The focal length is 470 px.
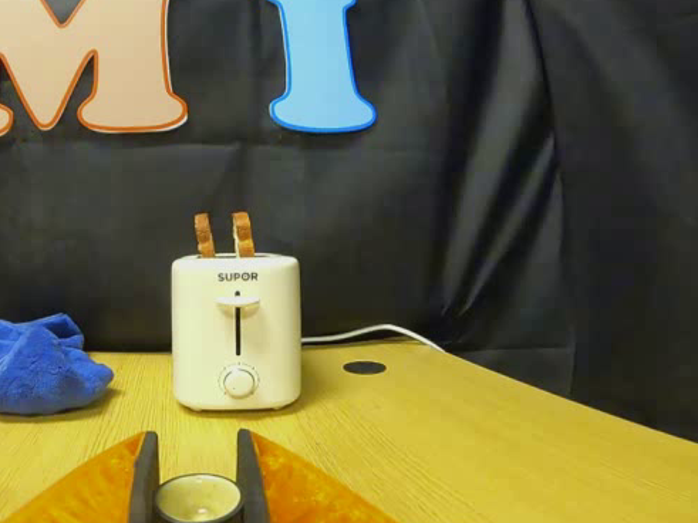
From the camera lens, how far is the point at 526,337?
0.76 m

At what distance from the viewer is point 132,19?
0.55 metres

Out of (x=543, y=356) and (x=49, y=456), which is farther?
(x=543, y=356)

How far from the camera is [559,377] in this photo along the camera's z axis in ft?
2.40

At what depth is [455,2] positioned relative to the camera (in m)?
0.72

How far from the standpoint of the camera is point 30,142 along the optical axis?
0.52m

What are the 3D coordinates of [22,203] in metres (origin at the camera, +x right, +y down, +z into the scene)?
(-0.464, -0.093, 0.528)

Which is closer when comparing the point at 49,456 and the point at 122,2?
the point at 49,456

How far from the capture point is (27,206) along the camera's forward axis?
533 mm

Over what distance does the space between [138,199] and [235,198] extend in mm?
143

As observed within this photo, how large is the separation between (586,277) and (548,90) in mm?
362

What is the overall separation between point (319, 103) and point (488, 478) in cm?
60.5

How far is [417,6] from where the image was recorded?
28.47 inches

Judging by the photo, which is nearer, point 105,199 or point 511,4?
point 105,199

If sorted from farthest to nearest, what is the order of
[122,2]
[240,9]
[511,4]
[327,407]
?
1. [511,4]
2. [240,9]
3. [122,2]
4. [327,407]

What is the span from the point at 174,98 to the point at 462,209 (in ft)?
1.64

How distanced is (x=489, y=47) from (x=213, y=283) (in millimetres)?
688

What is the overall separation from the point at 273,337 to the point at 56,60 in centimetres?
55.1

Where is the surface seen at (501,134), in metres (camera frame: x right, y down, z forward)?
(0.272, -0.233, 0.728)

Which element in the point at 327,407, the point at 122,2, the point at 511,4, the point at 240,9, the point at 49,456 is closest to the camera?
the point at 49,456

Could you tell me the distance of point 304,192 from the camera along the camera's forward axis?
2.233 ft

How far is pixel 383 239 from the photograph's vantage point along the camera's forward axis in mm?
723

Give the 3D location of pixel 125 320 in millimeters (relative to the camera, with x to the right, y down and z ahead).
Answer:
(-335, 108, 631)
